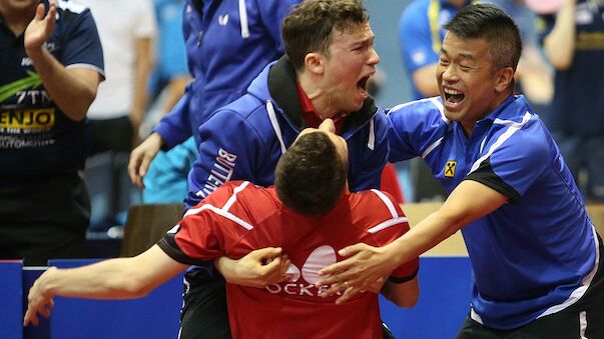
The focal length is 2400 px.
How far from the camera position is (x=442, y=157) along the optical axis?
840cm

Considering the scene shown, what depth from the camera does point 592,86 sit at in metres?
15.5

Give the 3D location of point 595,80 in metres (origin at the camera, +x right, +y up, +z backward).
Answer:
(1.89, 0.57, -15.46)

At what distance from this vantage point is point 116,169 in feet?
52.1

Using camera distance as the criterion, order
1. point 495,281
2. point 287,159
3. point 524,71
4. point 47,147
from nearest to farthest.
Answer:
1. point 287,159
2. point 495,281
3. point 47,147
4. point 524,71

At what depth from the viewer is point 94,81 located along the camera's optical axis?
1005 cm

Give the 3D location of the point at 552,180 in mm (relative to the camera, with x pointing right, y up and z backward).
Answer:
(820, -36, -7875)

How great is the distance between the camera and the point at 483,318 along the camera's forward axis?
8.33 meters

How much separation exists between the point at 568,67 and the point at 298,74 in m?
7.58

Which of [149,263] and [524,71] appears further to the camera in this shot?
[524,71]

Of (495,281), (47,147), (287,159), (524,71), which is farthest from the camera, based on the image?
(524,71)

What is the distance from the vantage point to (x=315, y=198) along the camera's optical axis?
22.7 feet

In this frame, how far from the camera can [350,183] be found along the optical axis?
26.1 feet

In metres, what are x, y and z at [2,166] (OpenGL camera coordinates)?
(-1.25, 0.01, -10.03)

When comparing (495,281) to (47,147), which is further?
(47,147)

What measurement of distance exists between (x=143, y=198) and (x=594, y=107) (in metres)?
3.91

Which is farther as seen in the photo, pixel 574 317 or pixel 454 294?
pixel 454 294

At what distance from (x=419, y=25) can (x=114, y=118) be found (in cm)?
237

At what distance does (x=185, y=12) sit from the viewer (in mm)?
10234

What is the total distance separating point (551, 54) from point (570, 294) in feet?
24.1

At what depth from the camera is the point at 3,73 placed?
995cm

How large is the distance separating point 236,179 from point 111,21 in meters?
7.19

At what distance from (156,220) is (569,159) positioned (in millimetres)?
5738
